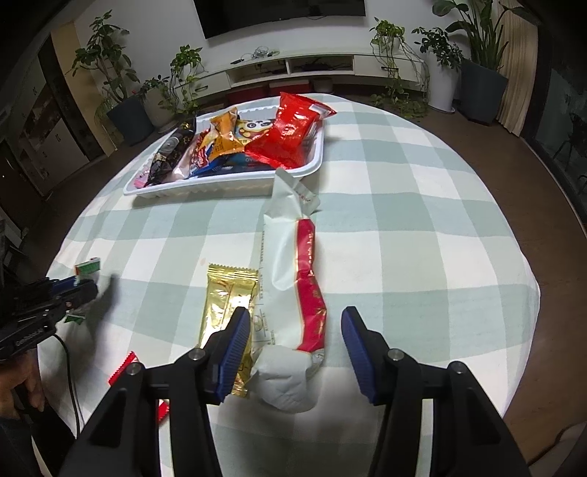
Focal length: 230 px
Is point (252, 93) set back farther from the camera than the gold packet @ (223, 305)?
yes

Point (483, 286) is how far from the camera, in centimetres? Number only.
13.7

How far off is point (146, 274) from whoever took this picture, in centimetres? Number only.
19.2

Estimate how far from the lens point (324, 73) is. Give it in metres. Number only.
1.258

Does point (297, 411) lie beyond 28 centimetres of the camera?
no

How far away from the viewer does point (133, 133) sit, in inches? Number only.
62.1

